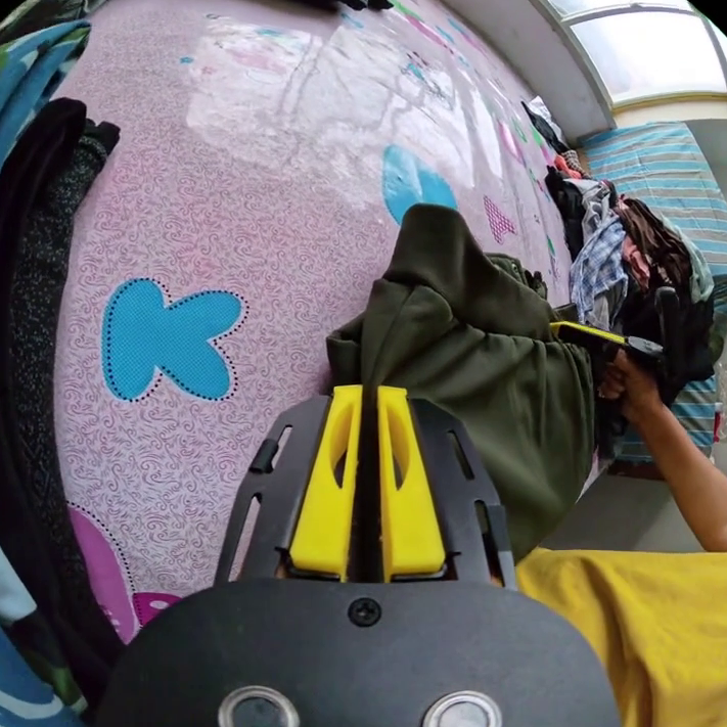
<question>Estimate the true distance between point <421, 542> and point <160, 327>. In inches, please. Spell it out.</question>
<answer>Eight inches</answer>
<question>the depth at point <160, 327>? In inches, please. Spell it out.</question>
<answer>Seven inches</answer>
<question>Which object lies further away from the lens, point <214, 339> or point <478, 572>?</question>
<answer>Point <214, 339></answer>
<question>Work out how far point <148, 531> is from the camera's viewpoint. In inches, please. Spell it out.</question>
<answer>Six inches</answer>
